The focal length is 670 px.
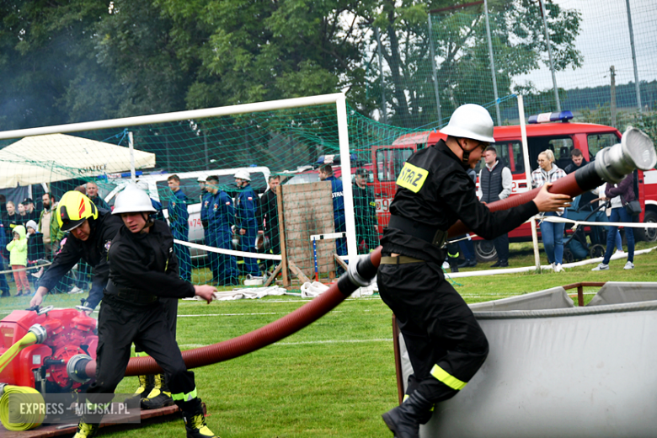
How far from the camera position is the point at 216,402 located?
5.41 m

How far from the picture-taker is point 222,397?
5.55 m

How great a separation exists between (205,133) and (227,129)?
0.81 metres

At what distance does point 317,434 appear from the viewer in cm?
446

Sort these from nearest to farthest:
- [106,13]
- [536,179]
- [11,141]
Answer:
[536,179] < [11,141] < [106,13]

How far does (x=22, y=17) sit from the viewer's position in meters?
29.6

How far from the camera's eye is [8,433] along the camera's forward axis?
15.0ft

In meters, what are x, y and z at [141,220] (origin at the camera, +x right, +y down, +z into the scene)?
(-1.18, 0.01, 4.23)

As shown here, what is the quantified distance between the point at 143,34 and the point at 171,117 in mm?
19221

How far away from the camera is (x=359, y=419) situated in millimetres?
4668

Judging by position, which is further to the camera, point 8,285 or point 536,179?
point 8,285

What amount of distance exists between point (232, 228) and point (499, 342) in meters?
10.0

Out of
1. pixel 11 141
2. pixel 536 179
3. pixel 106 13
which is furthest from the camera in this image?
pixel 106 13

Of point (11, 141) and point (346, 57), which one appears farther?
point (346, 57)

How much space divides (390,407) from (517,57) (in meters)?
12.8

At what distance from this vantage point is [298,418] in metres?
4.83

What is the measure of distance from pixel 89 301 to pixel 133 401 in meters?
0.92

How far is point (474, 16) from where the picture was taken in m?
17.3

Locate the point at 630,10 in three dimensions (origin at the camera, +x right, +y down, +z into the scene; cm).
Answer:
(618, -427, 1373)

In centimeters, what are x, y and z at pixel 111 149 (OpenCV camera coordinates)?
(-469, -150, 1448)

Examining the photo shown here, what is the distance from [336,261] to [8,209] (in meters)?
7.94

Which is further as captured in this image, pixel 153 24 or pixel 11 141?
pixel 153 24

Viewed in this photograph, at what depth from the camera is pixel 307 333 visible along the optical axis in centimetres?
785
